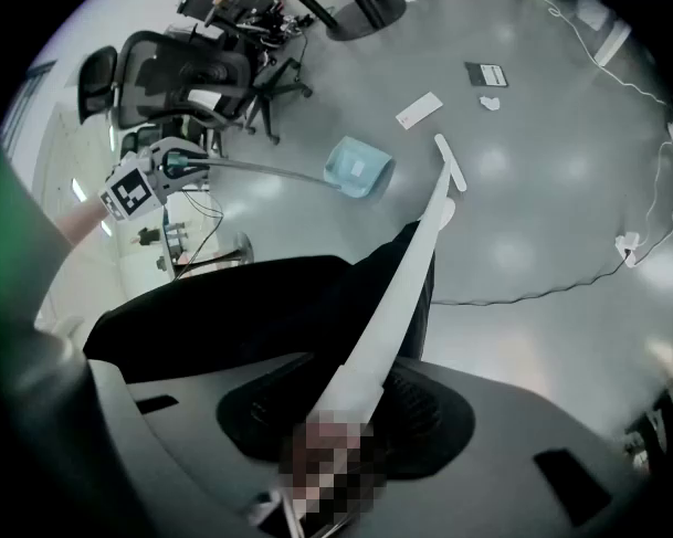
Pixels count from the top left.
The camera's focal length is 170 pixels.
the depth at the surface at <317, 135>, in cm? The depth is 82 cm.
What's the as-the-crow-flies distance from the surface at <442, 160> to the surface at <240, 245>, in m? Looks like 1.78 m.
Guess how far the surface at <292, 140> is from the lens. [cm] Close to 92 cm.
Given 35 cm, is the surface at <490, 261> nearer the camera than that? No
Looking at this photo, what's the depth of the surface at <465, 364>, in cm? 70 cm, roughly.
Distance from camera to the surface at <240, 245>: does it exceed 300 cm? No
